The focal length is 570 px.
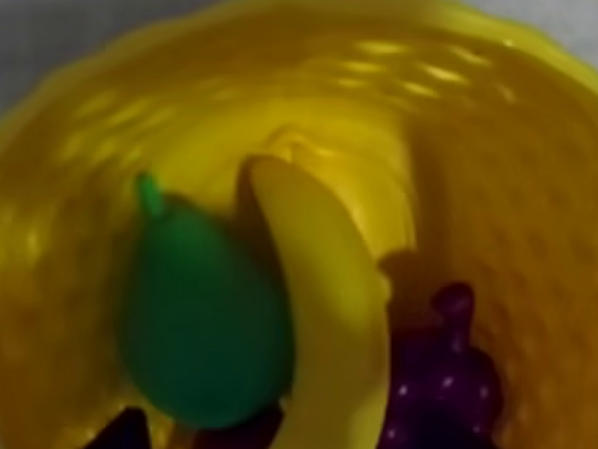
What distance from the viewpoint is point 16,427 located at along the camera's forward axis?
0.509 ft

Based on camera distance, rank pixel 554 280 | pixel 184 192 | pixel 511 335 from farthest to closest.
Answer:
pixel 184 192 > pixel 511 335 > pixel 554 280

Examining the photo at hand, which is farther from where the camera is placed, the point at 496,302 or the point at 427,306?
the point at 427,306

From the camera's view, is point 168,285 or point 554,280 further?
point 168,285

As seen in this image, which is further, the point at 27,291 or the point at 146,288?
the point at 146,288

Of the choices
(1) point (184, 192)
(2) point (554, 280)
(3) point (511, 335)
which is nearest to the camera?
(2) point (554, 280)

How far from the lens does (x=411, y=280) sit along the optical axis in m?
0.230

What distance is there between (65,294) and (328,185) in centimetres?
10.9

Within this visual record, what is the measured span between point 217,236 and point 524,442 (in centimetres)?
13.6

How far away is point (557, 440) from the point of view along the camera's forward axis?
0.165 metres

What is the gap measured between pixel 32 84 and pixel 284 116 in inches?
4.56

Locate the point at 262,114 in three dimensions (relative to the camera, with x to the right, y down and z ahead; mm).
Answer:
(-13, -41, 208)

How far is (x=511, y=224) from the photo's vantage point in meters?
0.181

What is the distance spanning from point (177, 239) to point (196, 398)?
0.057 meters

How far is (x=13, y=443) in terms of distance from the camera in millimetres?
153

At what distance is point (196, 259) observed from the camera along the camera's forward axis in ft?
0.633

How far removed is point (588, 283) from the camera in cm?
14.7

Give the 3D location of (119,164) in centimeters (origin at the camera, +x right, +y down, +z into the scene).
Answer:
(-6.1, -2.1, 18.4)

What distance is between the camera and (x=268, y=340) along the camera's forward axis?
0.190 m

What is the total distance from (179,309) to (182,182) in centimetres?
5.1

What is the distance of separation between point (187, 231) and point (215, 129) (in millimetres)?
40

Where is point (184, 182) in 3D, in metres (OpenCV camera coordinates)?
(-0.044, -0.016, 0.214)

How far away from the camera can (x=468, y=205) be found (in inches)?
7.87
